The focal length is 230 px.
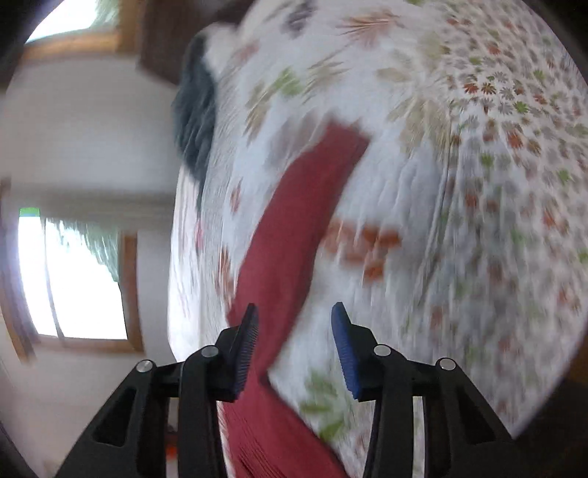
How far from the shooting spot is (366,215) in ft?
0.657

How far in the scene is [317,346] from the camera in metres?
0.259

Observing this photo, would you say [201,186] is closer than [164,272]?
Yes

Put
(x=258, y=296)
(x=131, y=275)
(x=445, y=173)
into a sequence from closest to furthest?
1. (x=445, y=173)
2. (x=258, y=296)
3. (x=131, y=275)

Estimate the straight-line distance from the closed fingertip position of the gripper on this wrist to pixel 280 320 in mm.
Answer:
198

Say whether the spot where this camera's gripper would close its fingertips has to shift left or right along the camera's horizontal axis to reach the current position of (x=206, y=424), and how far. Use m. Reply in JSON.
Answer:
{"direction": "left", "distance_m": 0.024}

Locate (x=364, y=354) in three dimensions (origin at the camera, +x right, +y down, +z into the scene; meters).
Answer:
(0.025, 0.037, 0.072)

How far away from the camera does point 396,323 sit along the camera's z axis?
0.592 ft

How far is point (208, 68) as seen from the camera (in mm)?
575

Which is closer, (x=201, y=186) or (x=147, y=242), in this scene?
(x=201, y=186)

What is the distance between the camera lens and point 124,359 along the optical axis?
183.0cm

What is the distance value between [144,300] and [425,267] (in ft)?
7.885

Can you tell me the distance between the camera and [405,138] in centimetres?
16.3

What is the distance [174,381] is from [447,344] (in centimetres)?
18.5

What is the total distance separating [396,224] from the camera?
0.177 m

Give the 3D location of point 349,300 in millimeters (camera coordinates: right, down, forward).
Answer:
(56, 51, 221)

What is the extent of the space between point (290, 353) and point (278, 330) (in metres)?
0.039

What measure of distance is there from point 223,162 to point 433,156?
517 millimetres

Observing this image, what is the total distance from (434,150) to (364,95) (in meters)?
0.107

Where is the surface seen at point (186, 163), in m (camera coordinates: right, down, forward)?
(-0.444, -0.362, 0.807)

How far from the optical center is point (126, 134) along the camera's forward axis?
4.463 ft

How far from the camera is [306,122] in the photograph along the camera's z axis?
27.5cm

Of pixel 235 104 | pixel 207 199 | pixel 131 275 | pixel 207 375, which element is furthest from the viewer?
pixel 131 275

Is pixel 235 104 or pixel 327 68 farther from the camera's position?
pixel 235 104

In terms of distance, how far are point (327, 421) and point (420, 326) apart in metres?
0.194

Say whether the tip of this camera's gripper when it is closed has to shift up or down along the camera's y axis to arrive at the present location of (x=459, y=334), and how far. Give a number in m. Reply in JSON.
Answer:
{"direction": "down", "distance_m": 0.029}

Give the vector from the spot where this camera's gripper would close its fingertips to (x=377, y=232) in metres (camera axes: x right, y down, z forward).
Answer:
(0.074, -0.053, 0.063)
